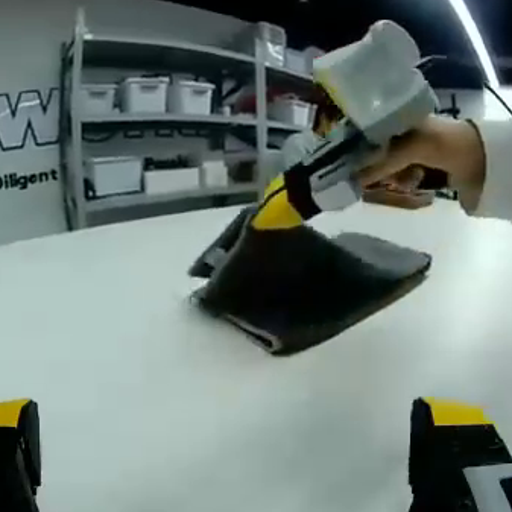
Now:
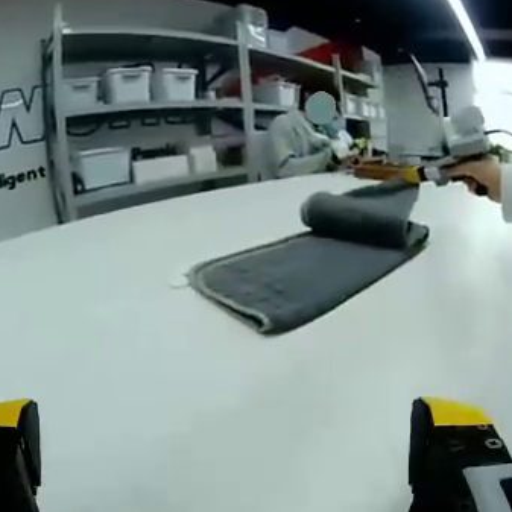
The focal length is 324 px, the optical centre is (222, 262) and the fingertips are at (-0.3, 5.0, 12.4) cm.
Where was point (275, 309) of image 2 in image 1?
[284, 330]
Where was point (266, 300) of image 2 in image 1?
[276, 320]
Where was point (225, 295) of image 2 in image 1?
[235, 313]
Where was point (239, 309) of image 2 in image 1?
[248, 328]
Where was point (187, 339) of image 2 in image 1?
[197, 354]
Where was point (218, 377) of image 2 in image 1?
[227, 393]
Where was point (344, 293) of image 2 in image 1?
[352, 318]
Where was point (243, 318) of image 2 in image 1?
[252, 337]
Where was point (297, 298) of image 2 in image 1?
[306, 320]
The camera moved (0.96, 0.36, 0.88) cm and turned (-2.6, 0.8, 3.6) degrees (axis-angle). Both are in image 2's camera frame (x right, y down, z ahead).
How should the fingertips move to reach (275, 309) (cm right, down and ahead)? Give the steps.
Same point in image 1: (284, 330)
Lens distortion: small
Without the rotation = (284, 330) rotated by (2.6, -0.8, -3.6) degrees = (282, 311)
Shift in x = 282 - 275 = 7 px, too small to triangulate
Depth by eye ≈ 28.8 cm
Right of the camera = (x - centre x) · depth / focal length = (275 - 222) · 28.8 / 324 = 4.7 cm
Down from the camera = (y - centre y) · depth / focal length = (309 - 262) · 28.8 / 324 = 4.2 cm
From the fingertips = (right, down, depth) - fingertips = (4.7, 4.2, 28.8) - (-0.3, 5.0, 12.4) = (5.0, -0.8, 16.4) cm
Between the fingers? no
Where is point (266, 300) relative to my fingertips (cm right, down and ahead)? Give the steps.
Same point in image 1: (276, 320)
Lens distortion: small
Without the rotation = (276, 320) rotated by (2.6, -0.8, -3.6) degrees = (274, 302)
Shift in x = 274 - 266 = 8 px, too small to triangulate
Depth by eye ≈ 30.8 cm
Right of the camera = (x - centre x) · depth / focal length = (266 - 222) · 30.8 / 324 = 4.2 cm
Down from the camera = (y - centre y) · depth / focal length = (300 - 262) · 30.8 / 324 = 3.6 cm
From the fingertips = (right, down, depth) - fingertips = (4.2, 3.6, 30.8) - (-0.3, 5.0, 12.4) = (4.5, -1.4, 18.4) cm
Between the fingers? no
